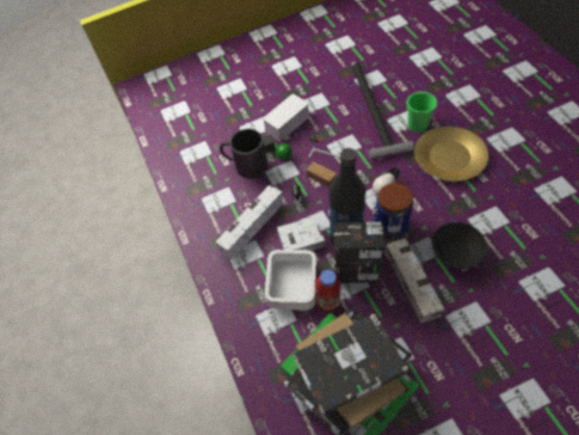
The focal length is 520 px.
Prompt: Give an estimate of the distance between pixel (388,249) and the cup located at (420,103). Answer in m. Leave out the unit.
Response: 0.43

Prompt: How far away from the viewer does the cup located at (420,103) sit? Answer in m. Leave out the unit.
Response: 1.37

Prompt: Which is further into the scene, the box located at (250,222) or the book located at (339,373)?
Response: box

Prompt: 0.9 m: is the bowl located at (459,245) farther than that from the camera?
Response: Yes.

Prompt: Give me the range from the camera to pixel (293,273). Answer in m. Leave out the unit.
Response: 1.18

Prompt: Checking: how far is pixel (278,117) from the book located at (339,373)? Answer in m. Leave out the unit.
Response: 0.71

